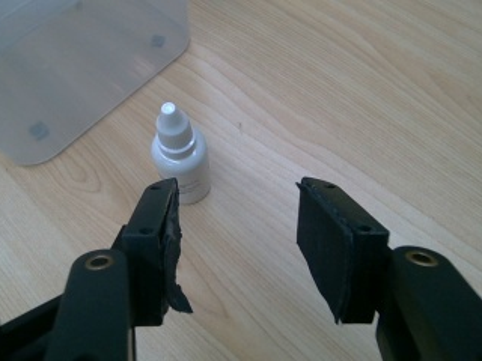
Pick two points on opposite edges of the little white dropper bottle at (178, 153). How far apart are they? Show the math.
Actual size ~ 2.9 cm
Edge pixels: (155, 163), (205, 142)
Apparent size = sqrt((205 - 155)**2 + (163 - 142)**2) = 54 px
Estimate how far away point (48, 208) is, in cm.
21.7
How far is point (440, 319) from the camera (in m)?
0.052
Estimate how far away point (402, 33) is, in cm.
26.8
